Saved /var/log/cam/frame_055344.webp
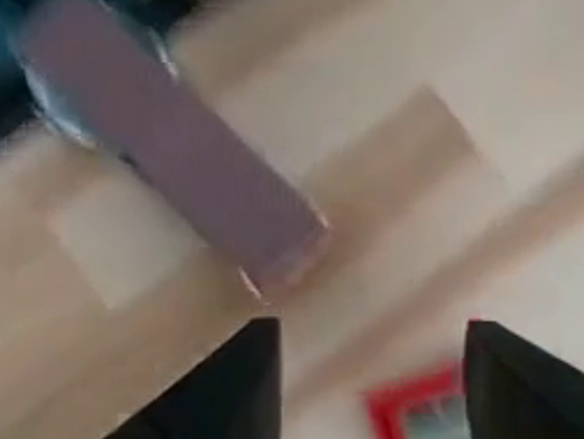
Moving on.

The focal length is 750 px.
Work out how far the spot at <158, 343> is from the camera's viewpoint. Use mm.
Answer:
About 200 millimetres
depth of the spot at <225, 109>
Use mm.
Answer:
About 209 millimetres
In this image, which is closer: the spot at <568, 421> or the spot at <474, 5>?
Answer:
The spot at <568, 421>
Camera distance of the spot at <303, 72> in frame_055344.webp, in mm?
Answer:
About 212 millimetres
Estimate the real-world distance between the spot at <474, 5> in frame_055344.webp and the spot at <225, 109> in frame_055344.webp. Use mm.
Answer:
About 78 millimetres
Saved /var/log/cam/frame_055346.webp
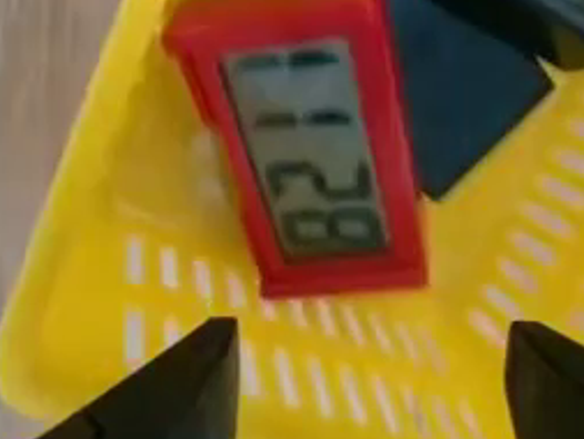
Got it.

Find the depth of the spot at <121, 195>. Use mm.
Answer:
About 148 millimetres
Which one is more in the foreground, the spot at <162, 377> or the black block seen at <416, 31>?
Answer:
The spot at <162, 377>
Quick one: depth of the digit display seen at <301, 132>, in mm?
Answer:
About 131 millimetres
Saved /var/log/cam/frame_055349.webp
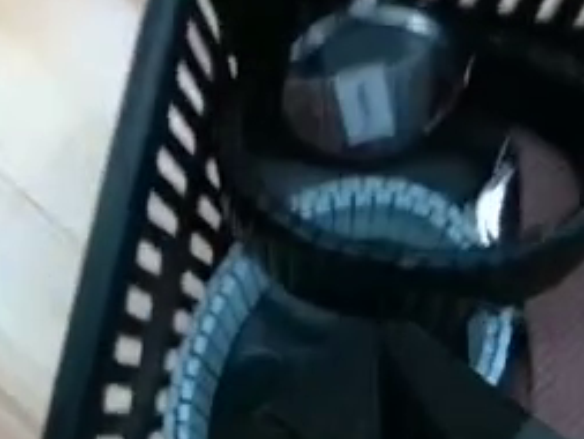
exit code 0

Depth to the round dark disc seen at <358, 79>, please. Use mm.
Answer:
About 126 millimetres
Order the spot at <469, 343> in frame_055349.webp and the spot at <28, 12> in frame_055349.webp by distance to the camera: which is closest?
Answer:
The spot at <469, 343> in frame_055349.webp
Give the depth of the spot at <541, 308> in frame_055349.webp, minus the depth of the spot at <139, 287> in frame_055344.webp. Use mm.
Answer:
-78 millimetres
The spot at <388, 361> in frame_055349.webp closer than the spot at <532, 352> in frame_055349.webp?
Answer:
Yes
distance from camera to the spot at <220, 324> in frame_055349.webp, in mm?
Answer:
About 123 millimetres
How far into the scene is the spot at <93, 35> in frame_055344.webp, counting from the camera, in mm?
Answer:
About 188 millimetres
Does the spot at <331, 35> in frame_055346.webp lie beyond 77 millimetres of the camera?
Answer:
Yes
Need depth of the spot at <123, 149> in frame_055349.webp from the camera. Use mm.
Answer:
About 103 millimetres
